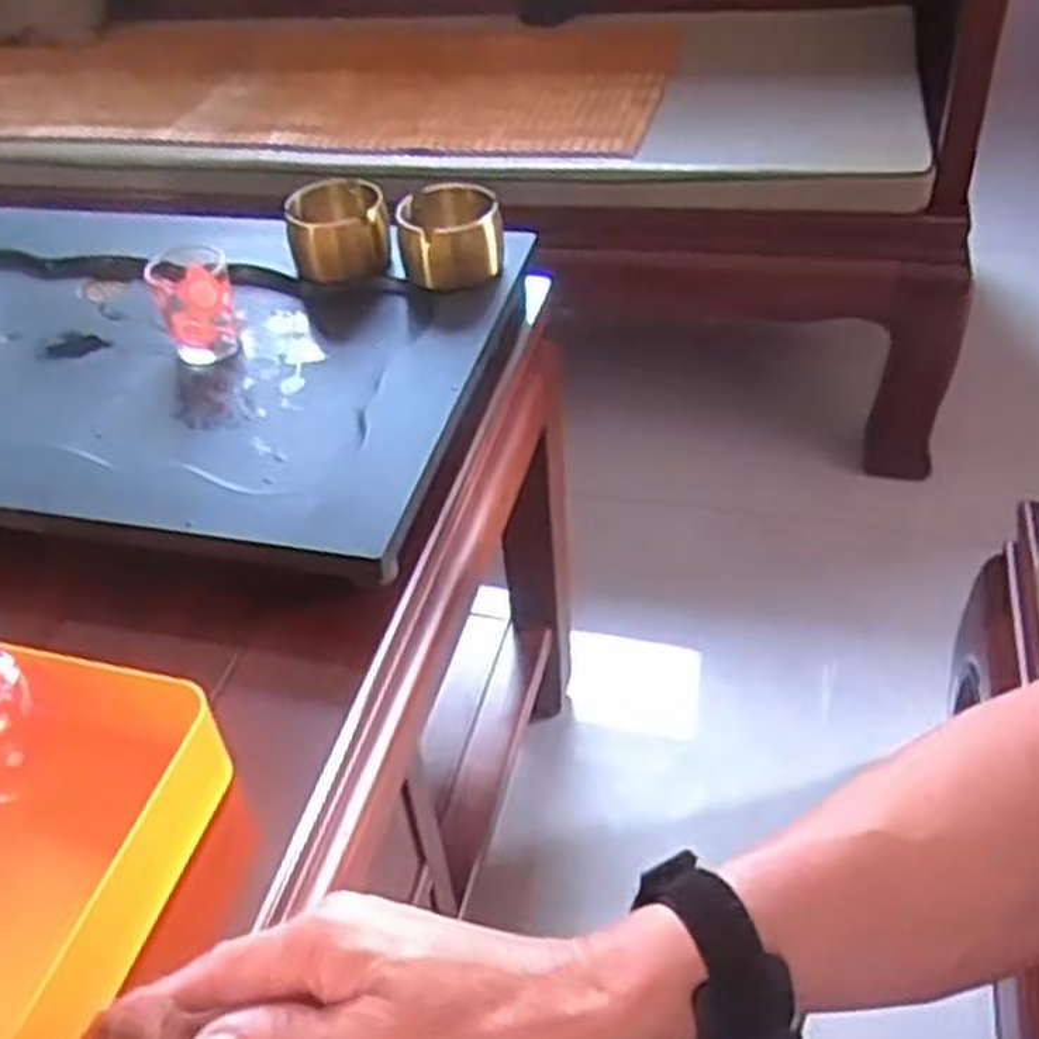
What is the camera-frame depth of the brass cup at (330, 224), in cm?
84.4
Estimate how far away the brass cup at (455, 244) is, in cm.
81.5
